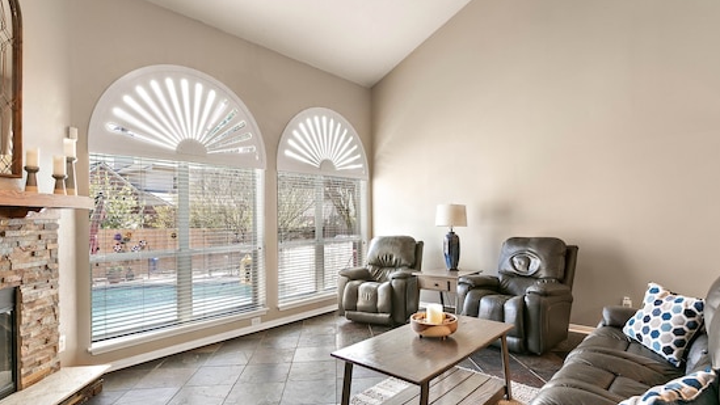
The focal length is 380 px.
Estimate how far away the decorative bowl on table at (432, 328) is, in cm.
225.2
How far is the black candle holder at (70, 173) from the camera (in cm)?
269.1
